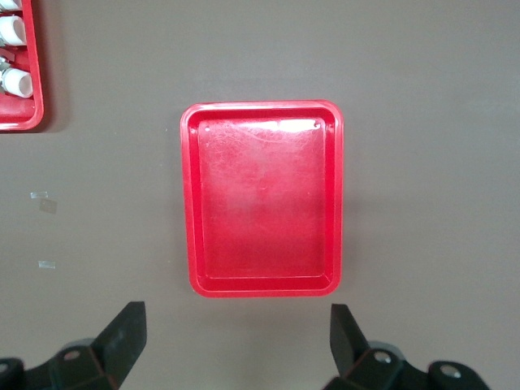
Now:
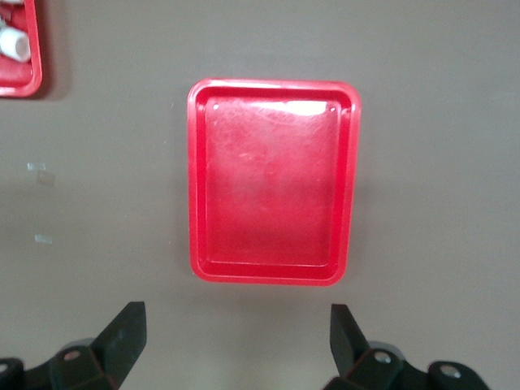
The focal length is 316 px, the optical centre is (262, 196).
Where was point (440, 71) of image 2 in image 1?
[416, 84]
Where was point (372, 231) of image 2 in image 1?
[364, 239]
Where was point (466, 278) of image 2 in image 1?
[460, 280]
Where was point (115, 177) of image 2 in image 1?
[115, 201]
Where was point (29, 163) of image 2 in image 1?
[32, 192]
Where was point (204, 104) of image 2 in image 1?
[196, 127]
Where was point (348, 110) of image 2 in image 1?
[332, 125]
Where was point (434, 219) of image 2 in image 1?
[423, 225]
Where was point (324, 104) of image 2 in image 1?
[309, 121]
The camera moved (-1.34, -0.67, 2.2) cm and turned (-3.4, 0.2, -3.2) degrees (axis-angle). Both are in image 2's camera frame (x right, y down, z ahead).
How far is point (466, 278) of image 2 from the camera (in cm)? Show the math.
In image 1: (460, 280)
Lens distortion: small
Corrected for the turn = (460, 280) rotated by (3.4, -0.2, 3.2) degrees = (451, 271)
Parallax in x = 451 − 466 = -15 px
Pixels from centre = 451 − 262 = 189 px
Depth = (focal length × move right − pixels from centre × move ahead) ÷ parallax = (316 × (-1.34) − 189 × 2.2) ÷ (-15) = (-423.44 − 415.8) ÷ (-15) = -839.24 ÷ (-15) = 55.9 cm
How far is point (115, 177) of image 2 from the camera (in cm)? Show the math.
In image 1: (115, 201)
Lens distortion: small
Corrected for the turn = (115, 201) rotated by (3.4, -0.2, 3.2) degrees = (114, 174)
Parallax in y = 174 − 177 = -3 px, too small to triangulate
Depth by eye ≈ 53.7 cm
